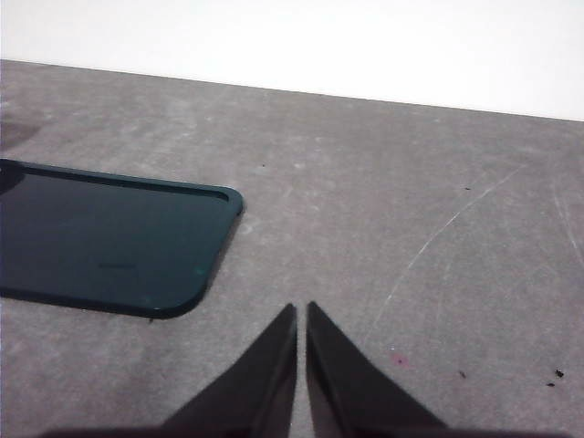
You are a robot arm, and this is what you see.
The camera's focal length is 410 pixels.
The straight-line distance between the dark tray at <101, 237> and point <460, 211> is 12.9 in.
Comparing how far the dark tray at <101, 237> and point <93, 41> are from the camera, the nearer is the dark tray at <101, 237>.
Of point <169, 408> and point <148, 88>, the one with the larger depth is point <148, 88>.
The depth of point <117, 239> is 12.8 in.
